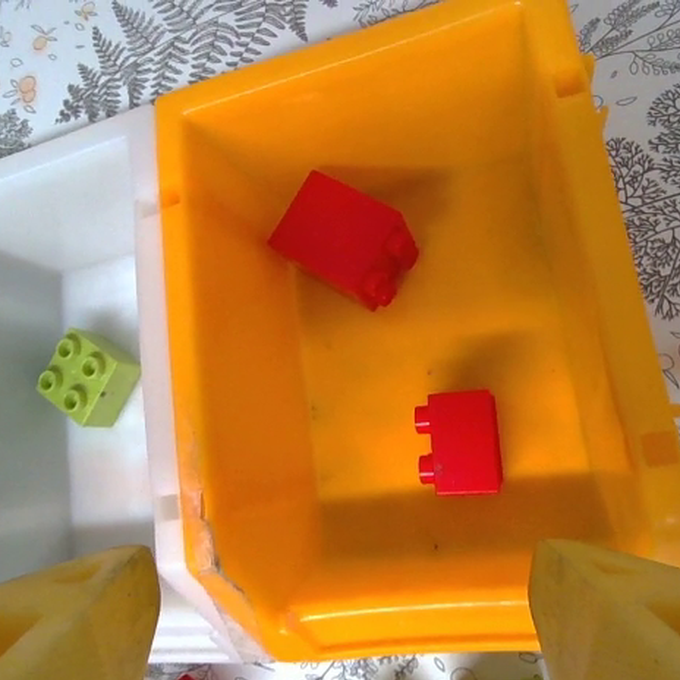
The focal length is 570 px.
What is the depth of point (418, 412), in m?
0.185
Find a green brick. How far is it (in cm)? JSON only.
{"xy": [90, 377], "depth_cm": 23.7}
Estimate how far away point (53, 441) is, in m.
0.254
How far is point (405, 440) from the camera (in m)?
0.212
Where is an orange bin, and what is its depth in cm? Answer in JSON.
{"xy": [452, 110], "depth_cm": 19.0}
